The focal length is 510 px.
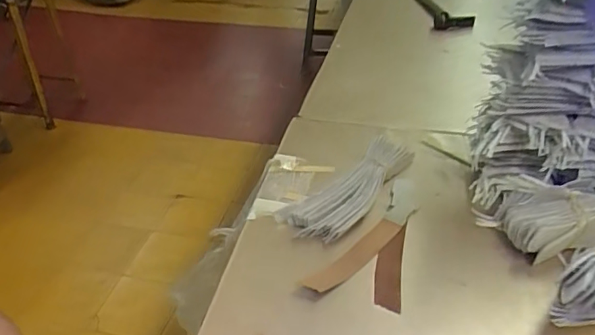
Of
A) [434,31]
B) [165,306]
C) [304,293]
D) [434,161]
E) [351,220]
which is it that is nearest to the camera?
[304,293]

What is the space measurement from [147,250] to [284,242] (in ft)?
3.698

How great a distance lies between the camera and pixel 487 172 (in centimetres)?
60.4

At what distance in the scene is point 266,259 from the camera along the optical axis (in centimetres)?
51.9

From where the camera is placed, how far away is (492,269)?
51.1cm

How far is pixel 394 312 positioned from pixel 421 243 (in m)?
0.100

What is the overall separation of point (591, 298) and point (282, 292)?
0.851 feet

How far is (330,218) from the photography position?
547 millimetres

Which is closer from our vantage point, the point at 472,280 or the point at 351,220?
the point at 472,280

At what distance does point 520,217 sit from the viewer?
1.710 ft

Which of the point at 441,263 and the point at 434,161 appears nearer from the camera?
the point at 441,263

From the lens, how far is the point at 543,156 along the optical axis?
562mm

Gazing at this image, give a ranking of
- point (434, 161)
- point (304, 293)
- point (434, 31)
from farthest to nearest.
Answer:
point (434, 31), point (434, 161), point (304, 293)

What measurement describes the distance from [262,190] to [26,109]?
6.067ft

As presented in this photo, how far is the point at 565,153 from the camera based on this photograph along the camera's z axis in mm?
541

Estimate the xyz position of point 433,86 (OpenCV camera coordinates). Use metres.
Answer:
(0.309, -0.183, 1.163)

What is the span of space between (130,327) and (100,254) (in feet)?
1.474

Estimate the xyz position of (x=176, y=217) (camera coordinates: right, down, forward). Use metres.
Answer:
(-0.413, 0.169, 1.739)

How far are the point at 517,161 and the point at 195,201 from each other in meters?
1.295

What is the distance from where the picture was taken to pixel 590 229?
504 mm

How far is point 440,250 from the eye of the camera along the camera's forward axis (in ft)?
1.746

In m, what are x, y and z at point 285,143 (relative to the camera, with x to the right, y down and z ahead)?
(-0.018, -0.037, 0.783)

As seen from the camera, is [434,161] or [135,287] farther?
[135,287]
